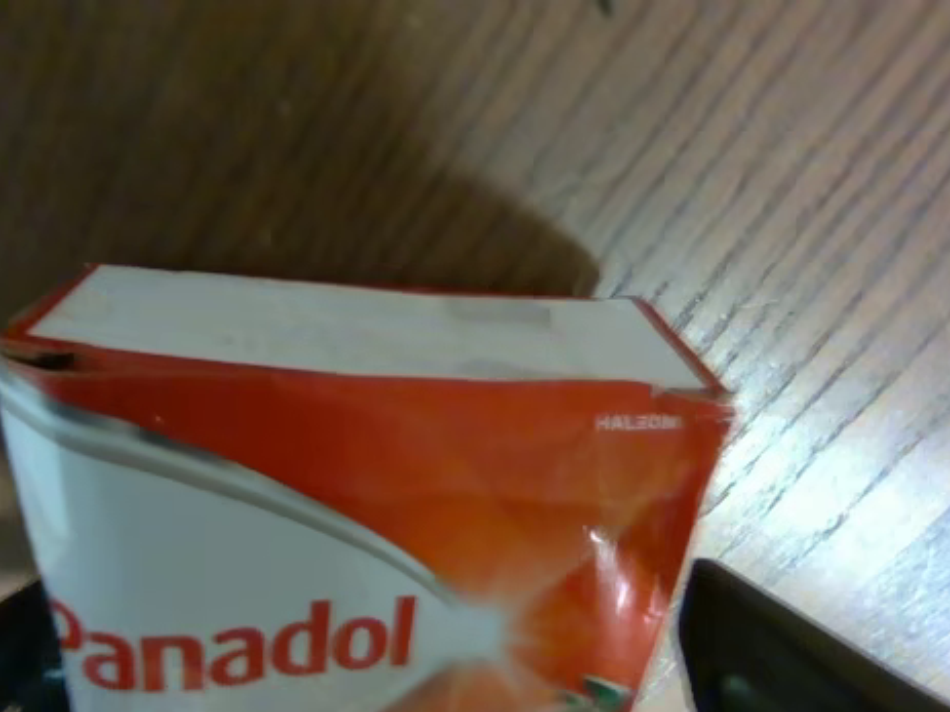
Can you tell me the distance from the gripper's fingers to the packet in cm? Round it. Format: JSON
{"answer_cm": 4}
